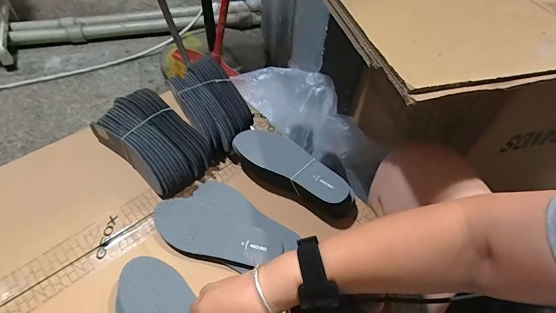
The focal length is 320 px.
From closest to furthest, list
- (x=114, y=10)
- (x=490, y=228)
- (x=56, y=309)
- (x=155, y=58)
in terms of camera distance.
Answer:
1. (x=490, y=228)
2. (x=56, y=309)
3. (x=155, y=58)
4. (x=114, y=10)

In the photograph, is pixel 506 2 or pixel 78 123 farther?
pixel 78 123

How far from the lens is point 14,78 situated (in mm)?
1219

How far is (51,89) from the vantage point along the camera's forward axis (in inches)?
47.10

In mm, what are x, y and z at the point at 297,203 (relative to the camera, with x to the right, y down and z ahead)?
(31, 76, 516)

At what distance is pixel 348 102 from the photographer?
0.991m

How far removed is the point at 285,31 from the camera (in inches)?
44.09

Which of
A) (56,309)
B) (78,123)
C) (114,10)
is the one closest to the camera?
(56,309)

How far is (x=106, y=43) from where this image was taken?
144.7cm

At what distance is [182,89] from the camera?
58.5 cm

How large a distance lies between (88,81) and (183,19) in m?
0.498

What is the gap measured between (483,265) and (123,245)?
0.437 metres

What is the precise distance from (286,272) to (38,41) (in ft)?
5.178

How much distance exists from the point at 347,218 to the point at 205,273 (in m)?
0.223

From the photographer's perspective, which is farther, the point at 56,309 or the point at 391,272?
the point at 56,309

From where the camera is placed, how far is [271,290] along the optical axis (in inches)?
11.51

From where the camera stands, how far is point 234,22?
1.569 meters

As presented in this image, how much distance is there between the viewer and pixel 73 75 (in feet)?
4.127

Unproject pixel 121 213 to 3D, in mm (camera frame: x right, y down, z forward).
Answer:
(-236, 86, 486)

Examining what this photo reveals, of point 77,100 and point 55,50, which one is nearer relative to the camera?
point 77,100

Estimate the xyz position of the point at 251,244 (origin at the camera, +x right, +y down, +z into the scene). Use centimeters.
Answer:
(-3.7, 12.3, 44.8)

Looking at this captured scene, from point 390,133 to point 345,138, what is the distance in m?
0.096

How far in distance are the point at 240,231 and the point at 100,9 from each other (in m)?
1.717
